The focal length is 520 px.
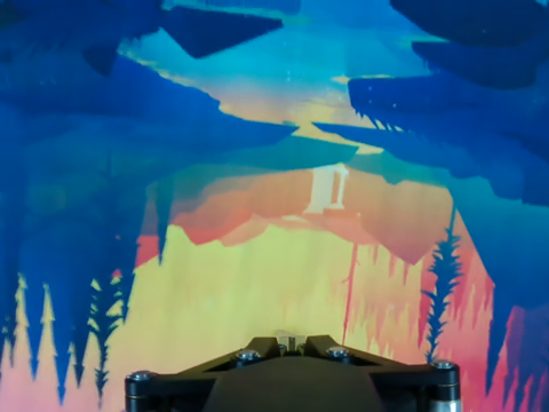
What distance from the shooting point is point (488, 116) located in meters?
0.31

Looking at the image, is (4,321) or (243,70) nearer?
(243,70)

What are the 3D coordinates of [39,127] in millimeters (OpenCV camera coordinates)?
(-136, -45, 307)

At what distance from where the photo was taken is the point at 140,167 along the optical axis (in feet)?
1.02

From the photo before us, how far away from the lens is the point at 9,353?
0.33m

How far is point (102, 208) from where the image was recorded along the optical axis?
1.037 ft

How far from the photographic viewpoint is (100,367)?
33.3 centimetres

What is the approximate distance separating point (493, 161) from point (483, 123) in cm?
2.5

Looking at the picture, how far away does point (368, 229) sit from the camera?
0.32 metres

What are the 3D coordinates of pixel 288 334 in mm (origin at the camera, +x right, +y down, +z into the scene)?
(9, 83, 331)

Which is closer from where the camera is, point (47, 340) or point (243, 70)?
point (243, 70)

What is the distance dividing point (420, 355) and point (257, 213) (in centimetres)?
14.2

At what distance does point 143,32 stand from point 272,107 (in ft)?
0.28

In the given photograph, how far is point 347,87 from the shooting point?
0.31m

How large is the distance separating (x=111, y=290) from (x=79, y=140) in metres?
0.09

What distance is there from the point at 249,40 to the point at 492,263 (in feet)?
0.67

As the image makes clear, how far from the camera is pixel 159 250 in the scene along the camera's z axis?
32.1cm

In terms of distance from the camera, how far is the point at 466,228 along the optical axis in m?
0.32

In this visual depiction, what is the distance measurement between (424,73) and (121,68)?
177 millimetres

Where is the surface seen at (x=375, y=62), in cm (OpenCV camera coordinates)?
(6.0, -8.5, 30.4)

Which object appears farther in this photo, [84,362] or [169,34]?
[84,362]
